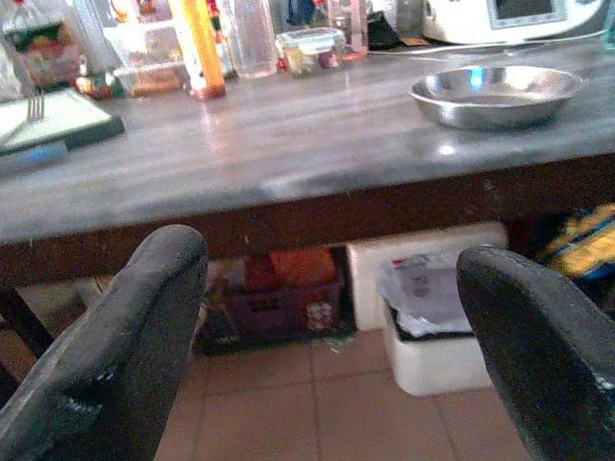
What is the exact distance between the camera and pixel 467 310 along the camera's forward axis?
9.9cm

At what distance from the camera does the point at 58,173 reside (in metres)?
0.407

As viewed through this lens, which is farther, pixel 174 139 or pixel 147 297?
pixel 174 139

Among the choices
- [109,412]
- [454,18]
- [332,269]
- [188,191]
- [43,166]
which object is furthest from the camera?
[332,269]

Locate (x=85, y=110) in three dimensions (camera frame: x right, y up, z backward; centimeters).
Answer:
(-32.1, 17.0, -55.2)

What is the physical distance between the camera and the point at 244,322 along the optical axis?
1024mm

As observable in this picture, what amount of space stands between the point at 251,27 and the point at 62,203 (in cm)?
50.0

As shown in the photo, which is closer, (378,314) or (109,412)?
(109,412)

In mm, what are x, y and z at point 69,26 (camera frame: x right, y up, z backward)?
(-469, 398, -754)

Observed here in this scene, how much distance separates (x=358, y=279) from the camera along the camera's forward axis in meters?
0.942

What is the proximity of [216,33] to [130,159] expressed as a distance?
0.400m

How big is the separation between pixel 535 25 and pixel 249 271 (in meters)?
0.763

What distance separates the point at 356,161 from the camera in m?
0.333

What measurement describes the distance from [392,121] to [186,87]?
0.427 meters

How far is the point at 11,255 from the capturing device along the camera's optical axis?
337 mm

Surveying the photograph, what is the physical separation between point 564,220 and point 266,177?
2.592 ft

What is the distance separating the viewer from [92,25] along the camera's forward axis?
0.801 metres

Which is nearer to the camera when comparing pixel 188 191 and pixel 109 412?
pixel 109 412

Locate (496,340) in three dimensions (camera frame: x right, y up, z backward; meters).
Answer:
(0.041, -0.024, -0.085)

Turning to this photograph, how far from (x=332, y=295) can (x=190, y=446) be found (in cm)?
47.7

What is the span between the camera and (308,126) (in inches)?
16.74

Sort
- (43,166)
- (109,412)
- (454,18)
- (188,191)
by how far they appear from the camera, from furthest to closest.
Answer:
(454,18)
(43,166)
(188,191)
(109,412)

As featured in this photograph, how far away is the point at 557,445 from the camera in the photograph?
66 mm
